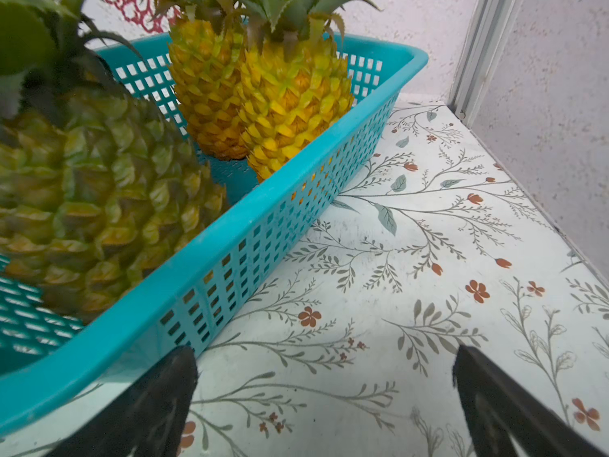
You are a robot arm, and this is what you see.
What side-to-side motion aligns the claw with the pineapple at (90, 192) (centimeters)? Left 9.3 cm
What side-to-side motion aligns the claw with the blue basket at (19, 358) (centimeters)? Left 10.6 cm
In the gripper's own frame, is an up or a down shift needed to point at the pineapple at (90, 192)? Up
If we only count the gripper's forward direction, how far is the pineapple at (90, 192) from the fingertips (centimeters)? ~3.5 cm
